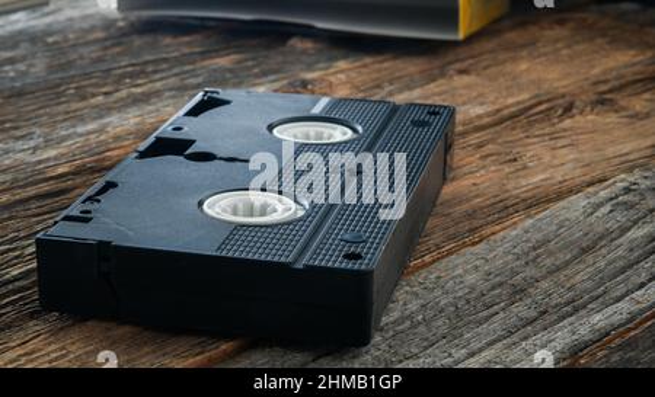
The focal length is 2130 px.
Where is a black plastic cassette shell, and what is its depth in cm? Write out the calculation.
Location: (232, 262)
Edge pixels: (40, 268), (441, 183)
Size in pixels = √((441 − 40)² + (268 − 183)²) = 410 px
Actual size ≈ 13.8 cm
Distance from the camera = focal length × actual size / size in pixels = 2130 × 13.8 / 410 = 71.7 cm
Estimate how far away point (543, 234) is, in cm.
82.6
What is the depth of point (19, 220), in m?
0.834
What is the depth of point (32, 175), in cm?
89.5
